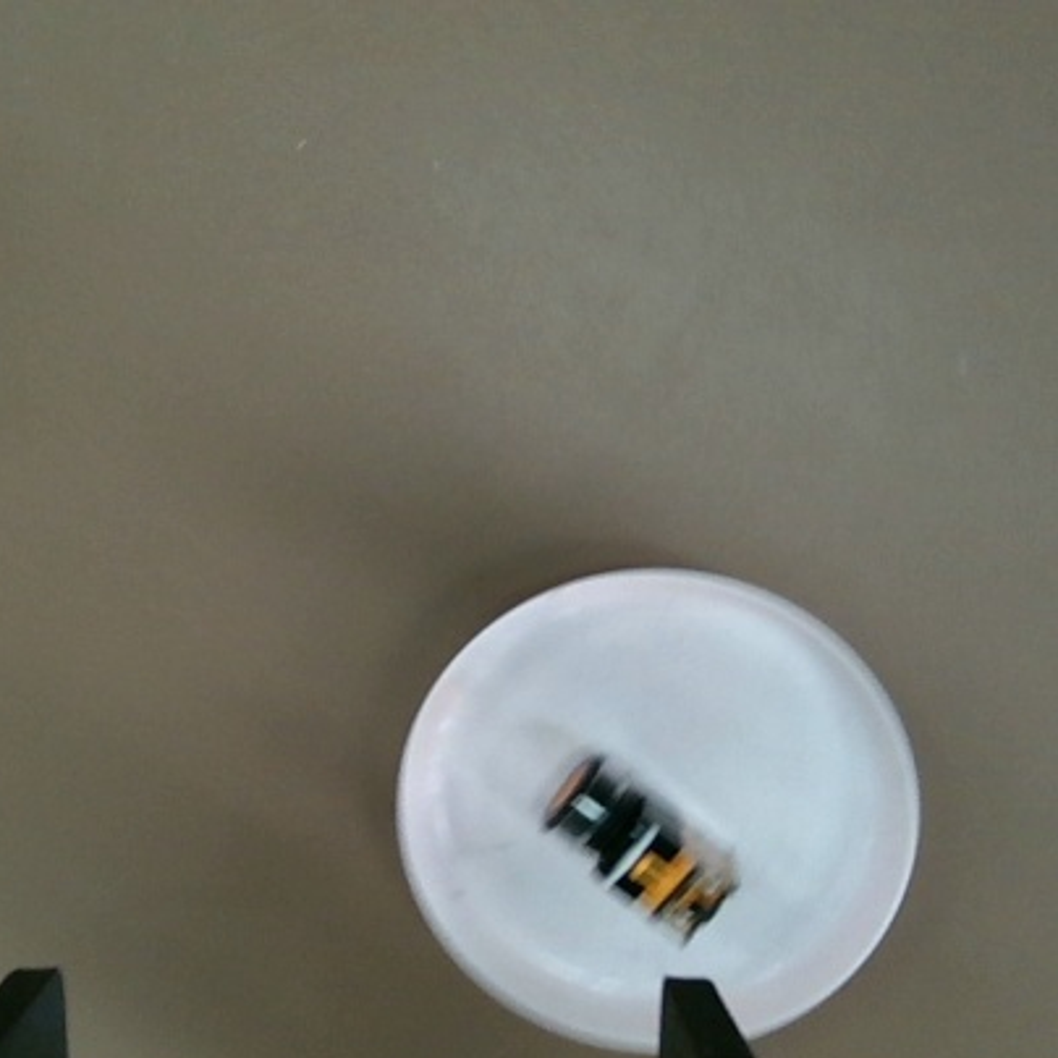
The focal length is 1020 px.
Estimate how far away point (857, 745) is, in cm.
35.6
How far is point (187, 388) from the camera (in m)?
0.38
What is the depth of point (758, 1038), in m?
0.39
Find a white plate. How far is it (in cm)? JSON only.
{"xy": [697, 679], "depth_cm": 36.5}
